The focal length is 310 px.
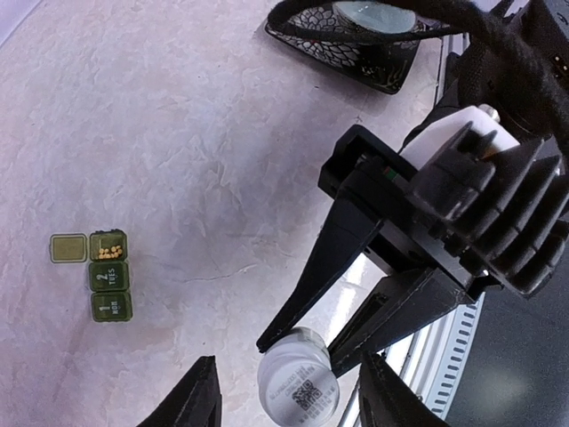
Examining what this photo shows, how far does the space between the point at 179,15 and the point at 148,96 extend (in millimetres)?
151

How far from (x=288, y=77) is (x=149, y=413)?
0.414 meters

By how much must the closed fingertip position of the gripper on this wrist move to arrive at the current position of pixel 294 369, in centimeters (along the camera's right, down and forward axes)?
(0.2, -0.1, -0.3)

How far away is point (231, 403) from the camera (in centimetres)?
27.1

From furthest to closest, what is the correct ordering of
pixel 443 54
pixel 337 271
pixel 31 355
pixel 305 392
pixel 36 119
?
pixel 443 54 → pixel 36 119 → pixel 31 355 → pixel 337 271 → pixel 305 392

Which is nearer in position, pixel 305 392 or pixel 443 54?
pixel 305 392

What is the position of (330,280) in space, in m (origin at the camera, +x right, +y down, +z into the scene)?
(0.018, 0.027, 0.124)

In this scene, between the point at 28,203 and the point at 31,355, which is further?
the point at 28,203

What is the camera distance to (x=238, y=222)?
12.45 inches

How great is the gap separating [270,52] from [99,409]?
47.2 cm

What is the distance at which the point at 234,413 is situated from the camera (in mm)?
268

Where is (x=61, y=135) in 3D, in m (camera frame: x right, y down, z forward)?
(-0.277, -0.097, 0.313)

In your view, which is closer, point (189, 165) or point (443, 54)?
point (189, 165)

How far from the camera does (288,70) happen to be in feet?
1.212

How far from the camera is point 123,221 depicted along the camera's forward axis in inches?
11.84

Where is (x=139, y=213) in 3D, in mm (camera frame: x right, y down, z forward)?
(-153, -1, 305)

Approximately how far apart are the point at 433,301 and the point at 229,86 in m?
0.331

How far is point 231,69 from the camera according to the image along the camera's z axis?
360 mm

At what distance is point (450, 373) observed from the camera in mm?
299

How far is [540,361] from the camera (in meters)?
0.314

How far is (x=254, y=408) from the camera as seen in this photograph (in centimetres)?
27.2

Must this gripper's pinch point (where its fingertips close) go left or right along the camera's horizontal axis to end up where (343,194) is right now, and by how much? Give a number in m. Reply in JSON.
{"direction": "right", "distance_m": 0.022}

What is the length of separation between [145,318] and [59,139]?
0.797ft

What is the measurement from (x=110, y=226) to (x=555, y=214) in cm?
34.6

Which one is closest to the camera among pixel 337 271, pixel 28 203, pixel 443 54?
pixel 337 271

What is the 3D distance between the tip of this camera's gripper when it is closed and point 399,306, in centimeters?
5.0

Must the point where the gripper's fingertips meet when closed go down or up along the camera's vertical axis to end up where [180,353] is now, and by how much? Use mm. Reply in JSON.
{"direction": "down", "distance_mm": 86}
